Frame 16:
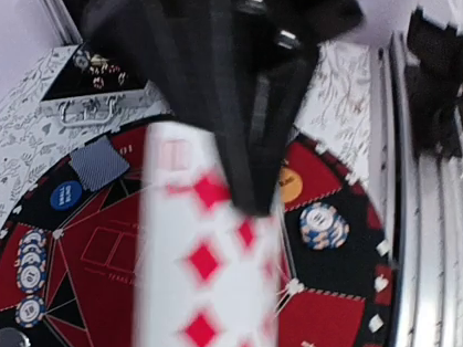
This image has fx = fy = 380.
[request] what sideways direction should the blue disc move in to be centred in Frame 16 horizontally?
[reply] Right
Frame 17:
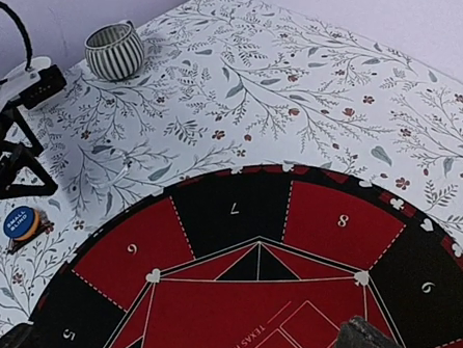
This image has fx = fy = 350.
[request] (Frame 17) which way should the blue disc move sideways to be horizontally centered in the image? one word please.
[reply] Right
